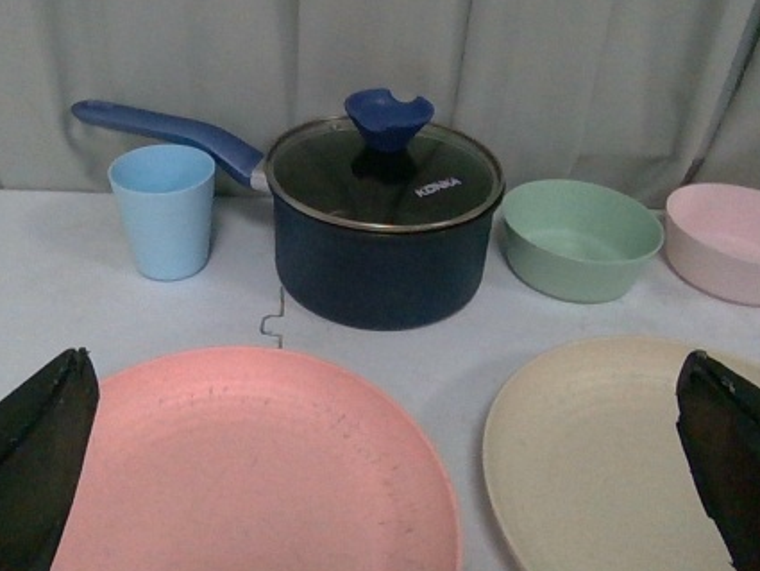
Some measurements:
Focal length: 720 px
Would the gripper's fingertips stop short of the cream plate seen at (607, 530) on a forward move of 26cm? Answer: no
To line up sideways with the pink plate seen at (258, 489), should the gripper move to the left or to the right? Answer: left
Hey, can you tell whether the cream plate seen at (607, 530) is left or right of the gripper in this picture? Answer: right
